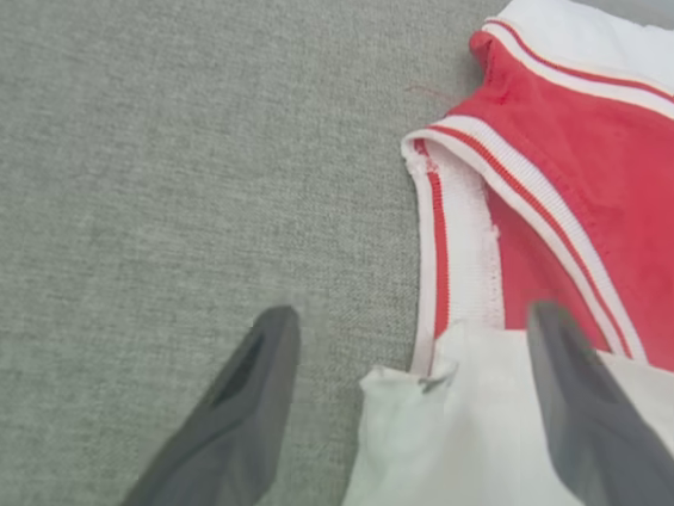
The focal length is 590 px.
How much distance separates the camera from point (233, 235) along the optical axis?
0.16 m

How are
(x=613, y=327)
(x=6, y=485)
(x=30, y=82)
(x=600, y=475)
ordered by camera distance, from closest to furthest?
(x=600, y=475) < (x=6, y=485) < (x=613, y=327) < (x=30, y=82)

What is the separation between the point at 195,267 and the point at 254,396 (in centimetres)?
7.2

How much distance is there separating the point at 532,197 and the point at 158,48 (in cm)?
12.2

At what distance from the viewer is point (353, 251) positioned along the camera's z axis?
0.16 m

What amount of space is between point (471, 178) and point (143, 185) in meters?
0.09

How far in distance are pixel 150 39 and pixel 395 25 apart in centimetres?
8.8

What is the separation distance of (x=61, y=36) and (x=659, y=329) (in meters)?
0.19

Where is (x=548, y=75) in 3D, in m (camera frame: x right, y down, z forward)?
(0.077, -0.066, 0.210)

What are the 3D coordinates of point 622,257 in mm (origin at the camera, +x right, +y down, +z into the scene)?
(85, 1, 166)

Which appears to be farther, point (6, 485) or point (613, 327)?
point (613, 327)

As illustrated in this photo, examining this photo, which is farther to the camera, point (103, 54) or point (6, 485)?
point (103, 54)

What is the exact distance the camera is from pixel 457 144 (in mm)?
175

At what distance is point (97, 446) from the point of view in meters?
0.13

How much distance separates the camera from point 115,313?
143 mm

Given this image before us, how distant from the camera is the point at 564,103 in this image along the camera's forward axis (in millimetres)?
202

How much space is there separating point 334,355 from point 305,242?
0.03 metres

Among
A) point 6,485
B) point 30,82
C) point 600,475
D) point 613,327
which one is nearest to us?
point 600,475

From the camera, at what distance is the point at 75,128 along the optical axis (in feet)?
0.56

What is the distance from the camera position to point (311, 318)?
15.0cm

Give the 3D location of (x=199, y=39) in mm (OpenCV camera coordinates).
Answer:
(-42, -67, 198)

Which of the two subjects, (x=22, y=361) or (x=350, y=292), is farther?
(x=350, y=292)

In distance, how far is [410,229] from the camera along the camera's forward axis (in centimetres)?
17.1
